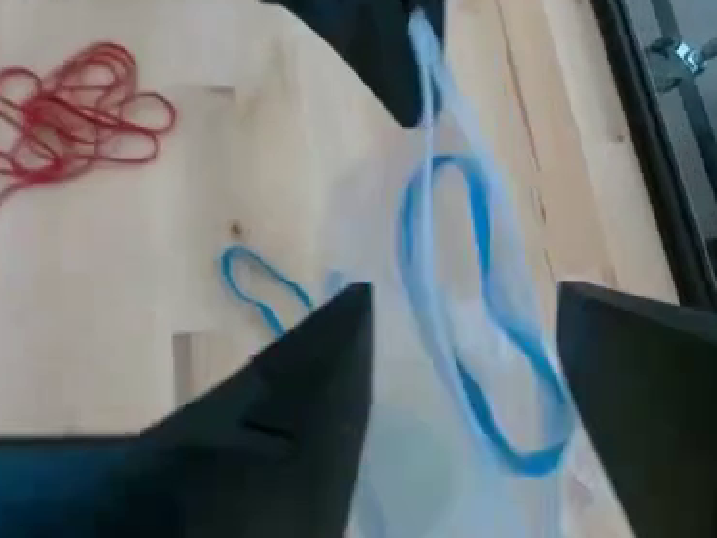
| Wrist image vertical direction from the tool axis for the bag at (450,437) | Down |
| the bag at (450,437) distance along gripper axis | 204 mm |
